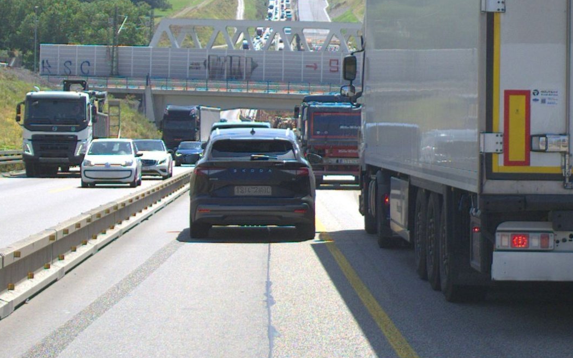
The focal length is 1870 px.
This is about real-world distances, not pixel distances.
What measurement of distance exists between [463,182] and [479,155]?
1292 mm

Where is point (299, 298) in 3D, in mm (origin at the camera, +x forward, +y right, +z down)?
(17058, 116, 1088)

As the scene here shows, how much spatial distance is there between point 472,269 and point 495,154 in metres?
2.31

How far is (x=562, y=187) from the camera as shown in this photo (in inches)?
532

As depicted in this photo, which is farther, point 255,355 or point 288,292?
point 288,292

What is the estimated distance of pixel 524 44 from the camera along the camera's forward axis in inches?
528

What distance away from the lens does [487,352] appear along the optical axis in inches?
516

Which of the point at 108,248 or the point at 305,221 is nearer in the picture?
the point at 108,248

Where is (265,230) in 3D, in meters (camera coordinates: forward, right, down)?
(28.35, -0.32, 0.78)

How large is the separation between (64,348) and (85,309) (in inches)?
101

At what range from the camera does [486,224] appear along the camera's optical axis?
1608 centimetres

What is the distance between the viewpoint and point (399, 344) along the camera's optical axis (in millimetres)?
13615

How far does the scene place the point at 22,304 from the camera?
1506cm

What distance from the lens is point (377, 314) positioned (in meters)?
15.7

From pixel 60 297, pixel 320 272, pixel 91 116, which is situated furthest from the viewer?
pixel 91 116

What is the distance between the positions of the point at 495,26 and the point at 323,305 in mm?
3617

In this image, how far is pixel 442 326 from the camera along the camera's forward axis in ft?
48.6

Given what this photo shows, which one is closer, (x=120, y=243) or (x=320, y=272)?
(x=320, y=272)

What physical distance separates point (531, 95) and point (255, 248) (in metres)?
11.1

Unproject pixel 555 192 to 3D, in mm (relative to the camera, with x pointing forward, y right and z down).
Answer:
(13509, 1946, 95)

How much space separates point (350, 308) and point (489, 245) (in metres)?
1.32

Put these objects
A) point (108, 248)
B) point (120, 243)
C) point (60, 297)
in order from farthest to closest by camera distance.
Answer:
point (120, 243), point (108, 248), point (60, 297)

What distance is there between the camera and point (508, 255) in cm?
1380
